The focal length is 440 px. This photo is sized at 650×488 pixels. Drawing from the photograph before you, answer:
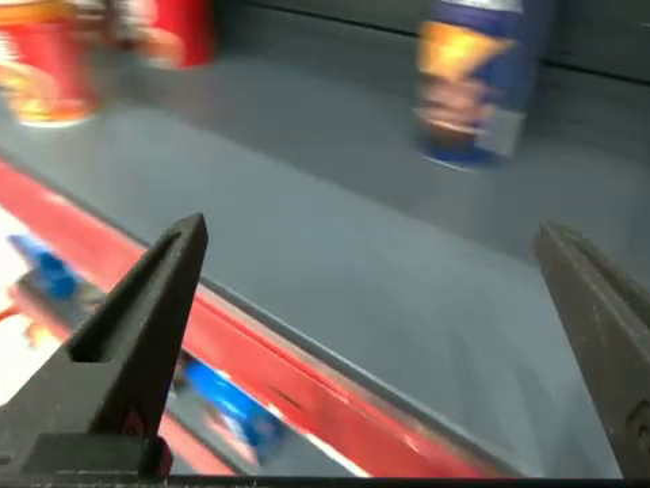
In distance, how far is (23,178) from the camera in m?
0.378

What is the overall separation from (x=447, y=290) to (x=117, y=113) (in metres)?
0.370

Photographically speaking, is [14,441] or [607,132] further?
[607,132]

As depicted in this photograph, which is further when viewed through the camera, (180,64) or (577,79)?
(180,64)

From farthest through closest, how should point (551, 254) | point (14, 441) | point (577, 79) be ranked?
point (577, 79)
point (551, 254)
point (14, 441)

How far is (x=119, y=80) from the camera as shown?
0.502m

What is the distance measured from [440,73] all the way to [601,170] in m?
0.163

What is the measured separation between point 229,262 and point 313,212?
2.90 inches

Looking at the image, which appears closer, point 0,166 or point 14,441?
point 14,441

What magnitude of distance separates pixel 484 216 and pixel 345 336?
0.146 meters

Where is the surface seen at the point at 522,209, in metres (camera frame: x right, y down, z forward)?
(0.150, -0.026, 0.329)

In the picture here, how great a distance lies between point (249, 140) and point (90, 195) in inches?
5.48

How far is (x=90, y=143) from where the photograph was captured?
0.415 m

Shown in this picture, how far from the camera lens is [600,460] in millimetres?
204

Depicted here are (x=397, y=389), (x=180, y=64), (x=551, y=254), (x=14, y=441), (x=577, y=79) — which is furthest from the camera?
(x=180, y=64)

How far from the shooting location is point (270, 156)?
38.8cm

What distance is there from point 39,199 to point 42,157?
0.055 meters

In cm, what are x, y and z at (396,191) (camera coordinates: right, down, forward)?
(5.6, -4.1, 34.7)

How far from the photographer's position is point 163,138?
414mm

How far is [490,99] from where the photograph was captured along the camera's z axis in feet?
1.111

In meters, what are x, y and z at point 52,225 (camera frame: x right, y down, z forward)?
(-0.217, -0.015, 0.362)

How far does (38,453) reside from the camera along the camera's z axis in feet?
0.208

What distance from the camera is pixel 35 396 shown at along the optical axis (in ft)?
0.238
